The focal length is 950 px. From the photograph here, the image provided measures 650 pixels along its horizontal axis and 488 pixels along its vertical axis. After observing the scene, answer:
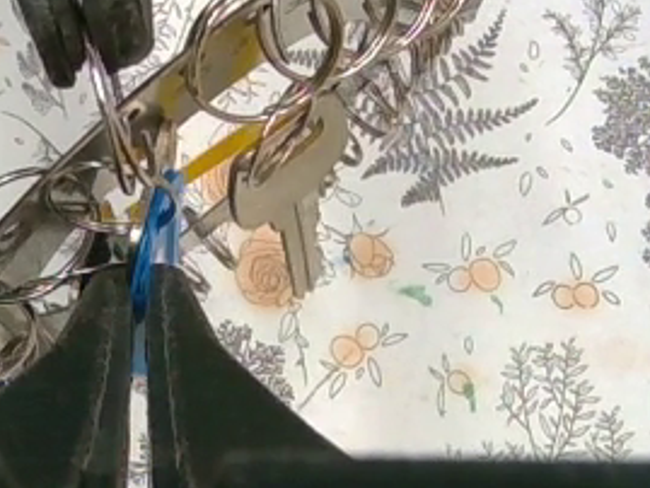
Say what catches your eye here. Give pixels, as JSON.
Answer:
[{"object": "blue-headed key", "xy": [153, 233]}]

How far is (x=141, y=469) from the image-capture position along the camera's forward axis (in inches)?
3.32

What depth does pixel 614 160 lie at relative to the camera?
0.397 metres

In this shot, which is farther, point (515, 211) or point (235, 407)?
point (515, 211)

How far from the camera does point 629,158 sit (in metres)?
0.397

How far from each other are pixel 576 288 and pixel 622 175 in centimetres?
5.1

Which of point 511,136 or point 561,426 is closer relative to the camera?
point 561,426

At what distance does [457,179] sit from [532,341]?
0.224 ft

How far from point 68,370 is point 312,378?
0.277 meters

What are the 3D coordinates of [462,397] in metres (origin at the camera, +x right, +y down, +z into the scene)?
(0.049, 0.056, 0.369)

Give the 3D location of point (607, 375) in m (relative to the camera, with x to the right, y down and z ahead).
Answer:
(0.100, 0.047, 0.372)

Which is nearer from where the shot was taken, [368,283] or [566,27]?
[368,283]

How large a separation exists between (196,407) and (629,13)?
37.1 cm

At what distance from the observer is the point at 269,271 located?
0.382 m

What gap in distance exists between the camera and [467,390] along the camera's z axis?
0.370 m

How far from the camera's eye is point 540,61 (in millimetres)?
410

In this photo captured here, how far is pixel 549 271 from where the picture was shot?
383 millimetres

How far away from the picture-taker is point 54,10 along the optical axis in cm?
10.0
